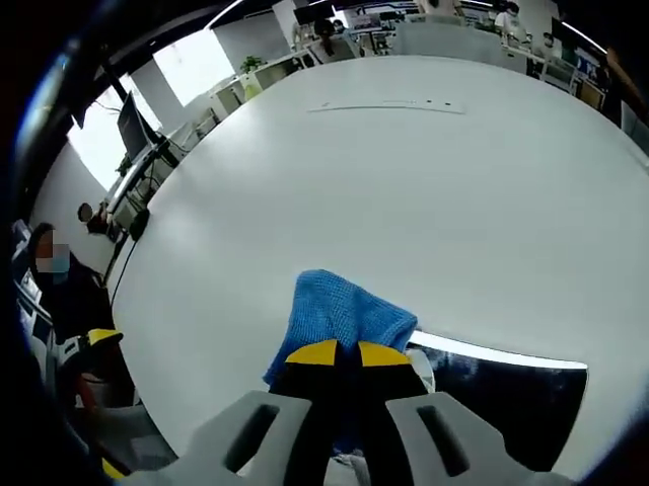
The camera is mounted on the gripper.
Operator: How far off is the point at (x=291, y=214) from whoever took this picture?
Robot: 0.220 meters.
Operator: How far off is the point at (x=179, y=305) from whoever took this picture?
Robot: 0.201 meters.
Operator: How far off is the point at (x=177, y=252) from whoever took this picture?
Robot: 0.255 meters.
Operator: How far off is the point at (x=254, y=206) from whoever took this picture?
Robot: 0.248 meters.
